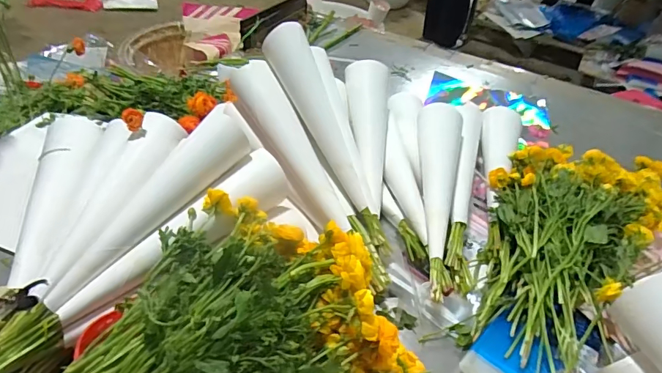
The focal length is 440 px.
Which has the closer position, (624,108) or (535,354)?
(535,354)

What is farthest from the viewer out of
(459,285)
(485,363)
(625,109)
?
(625,109)

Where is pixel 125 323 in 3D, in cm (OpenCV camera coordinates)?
(-28.1, 18.7, 60.6)

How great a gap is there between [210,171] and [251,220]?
117mm

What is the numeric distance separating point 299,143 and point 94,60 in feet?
4.345

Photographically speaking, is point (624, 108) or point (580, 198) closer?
point (580, 198)

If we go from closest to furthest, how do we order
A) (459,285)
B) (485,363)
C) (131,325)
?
(131,325)
(485,363)
(459,285)

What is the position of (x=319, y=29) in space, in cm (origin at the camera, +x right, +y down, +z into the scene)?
(-4.3, -58.7, 165.3)

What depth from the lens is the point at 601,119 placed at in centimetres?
164.4

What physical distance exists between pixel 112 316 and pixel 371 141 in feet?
2.000

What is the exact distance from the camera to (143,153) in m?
0.818

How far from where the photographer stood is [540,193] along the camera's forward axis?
3.069 feet

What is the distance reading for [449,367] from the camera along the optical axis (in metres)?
0.729

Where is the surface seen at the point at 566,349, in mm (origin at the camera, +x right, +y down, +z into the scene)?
(377, 261, 720)

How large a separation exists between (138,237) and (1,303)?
222mm

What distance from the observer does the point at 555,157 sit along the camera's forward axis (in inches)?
41.67

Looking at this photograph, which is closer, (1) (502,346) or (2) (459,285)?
(1) (502,346)

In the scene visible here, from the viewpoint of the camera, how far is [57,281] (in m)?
0.670

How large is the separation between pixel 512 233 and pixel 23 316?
82.7 centimetres

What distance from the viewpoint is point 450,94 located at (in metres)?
1.373

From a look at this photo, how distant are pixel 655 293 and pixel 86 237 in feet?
2.844

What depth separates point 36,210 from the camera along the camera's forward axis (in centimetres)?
79.1

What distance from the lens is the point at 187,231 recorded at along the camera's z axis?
2.235 feet
